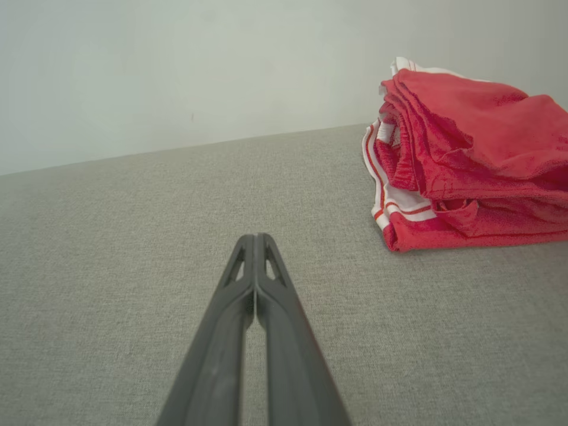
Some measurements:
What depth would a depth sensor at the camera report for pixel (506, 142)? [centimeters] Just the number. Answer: 22.0
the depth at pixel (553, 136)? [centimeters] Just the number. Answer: 24.2
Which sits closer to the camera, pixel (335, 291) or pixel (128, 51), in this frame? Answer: pixel (335, 291)
